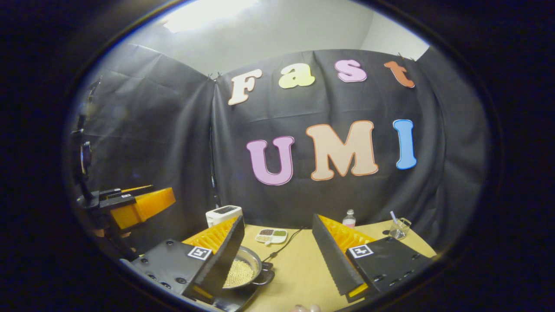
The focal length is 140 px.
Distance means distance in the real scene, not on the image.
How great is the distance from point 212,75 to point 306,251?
5.673 feet

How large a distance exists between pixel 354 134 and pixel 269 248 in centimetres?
74.5

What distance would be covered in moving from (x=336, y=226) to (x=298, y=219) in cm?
72.3

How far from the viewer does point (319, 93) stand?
0.693 meters

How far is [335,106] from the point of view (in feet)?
2.162

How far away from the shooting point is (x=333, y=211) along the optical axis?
2.229 feet

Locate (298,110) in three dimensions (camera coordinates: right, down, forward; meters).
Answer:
(0.117, -0.313, 0.740)

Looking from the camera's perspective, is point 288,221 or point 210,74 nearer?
point 288,221

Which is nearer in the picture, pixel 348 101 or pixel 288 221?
pixel 348 101

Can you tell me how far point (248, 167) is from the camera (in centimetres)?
85.3

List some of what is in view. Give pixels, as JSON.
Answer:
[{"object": "dark induction cooktop", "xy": [233, 299]}]

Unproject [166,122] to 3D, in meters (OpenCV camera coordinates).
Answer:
(-0.693, -0.264, 0.641)

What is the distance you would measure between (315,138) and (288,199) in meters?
0.409

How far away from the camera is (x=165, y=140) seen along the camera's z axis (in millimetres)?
639

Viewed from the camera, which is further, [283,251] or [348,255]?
[283,251]

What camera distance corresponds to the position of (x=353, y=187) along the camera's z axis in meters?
0.641

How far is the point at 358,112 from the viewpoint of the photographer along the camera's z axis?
2.003 feet

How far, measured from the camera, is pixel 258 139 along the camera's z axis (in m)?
0.830
